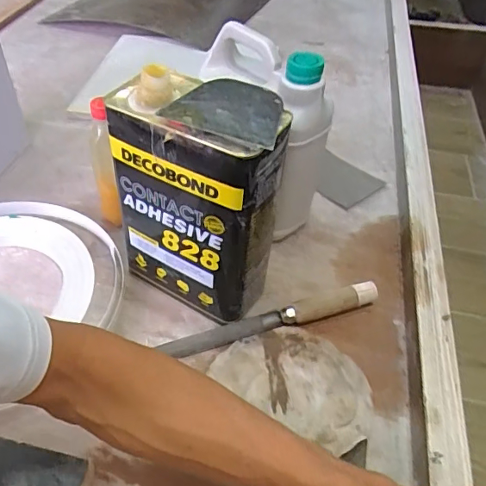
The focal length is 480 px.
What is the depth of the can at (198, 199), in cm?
53.3
